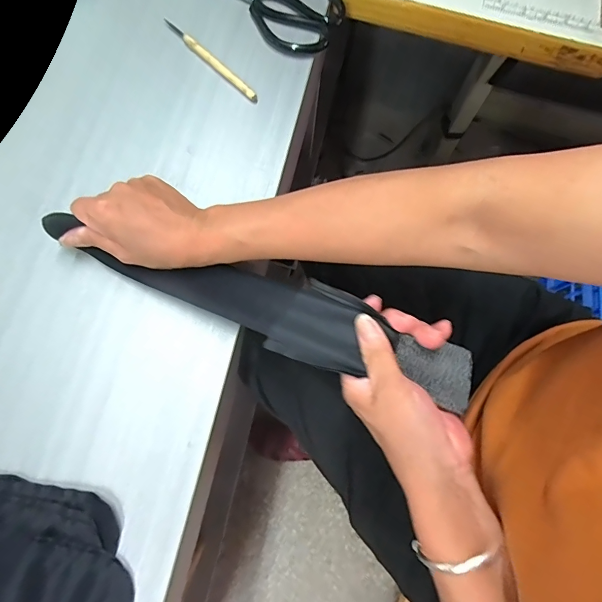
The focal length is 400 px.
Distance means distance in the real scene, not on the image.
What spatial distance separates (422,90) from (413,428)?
1213mm

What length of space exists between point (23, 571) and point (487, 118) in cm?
123.5

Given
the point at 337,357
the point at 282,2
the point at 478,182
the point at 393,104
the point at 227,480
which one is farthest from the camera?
the point at 393,104

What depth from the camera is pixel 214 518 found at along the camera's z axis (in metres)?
0.779

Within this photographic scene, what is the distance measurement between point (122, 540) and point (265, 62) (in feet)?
1.607

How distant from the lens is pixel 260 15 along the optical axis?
46.2 centimetres

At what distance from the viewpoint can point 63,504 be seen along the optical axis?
319mm

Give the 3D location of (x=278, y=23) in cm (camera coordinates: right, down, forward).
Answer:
(-2.6, -31.9, 45.7)

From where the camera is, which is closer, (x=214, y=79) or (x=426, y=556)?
(x=426, y=556)

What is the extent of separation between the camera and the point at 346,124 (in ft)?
4.389

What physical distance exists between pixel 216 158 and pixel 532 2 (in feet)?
1.408

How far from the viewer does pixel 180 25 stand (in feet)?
1.492

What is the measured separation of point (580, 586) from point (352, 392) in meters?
0.164

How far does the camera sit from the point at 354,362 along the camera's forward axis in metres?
0.310

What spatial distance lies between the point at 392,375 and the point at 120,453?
236mm

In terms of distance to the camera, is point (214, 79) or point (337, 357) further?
point (214, 79)

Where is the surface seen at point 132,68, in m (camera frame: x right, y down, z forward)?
(-0.188, -0.259, 0.443)

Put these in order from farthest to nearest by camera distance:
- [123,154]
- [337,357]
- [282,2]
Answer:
[282,2] > [123,154] > [337,357]

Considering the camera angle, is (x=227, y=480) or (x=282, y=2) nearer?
(x=282, y=2)

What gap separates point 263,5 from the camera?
0.461m

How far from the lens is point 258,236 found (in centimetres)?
32.3

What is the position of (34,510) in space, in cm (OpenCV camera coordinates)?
(-20.9, 16.5, 31.2)

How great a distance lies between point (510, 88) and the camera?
0.997m
